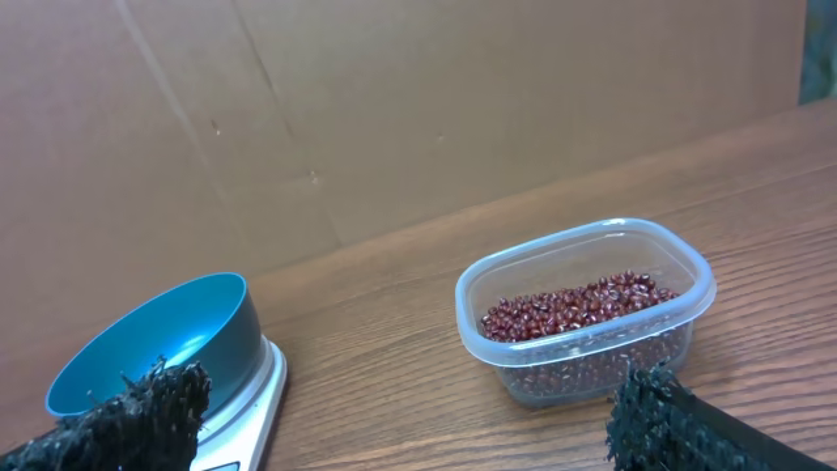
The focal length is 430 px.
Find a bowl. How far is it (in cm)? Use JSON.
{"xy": [568, 366], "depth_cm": 25.9}
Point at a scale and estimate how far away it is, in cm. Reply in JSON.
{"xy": [233, 433], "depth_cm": 34.0}
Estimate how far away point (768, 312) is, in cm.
30.1
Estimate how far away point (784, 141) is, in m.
0.494
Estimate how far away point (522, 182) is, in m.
0.612
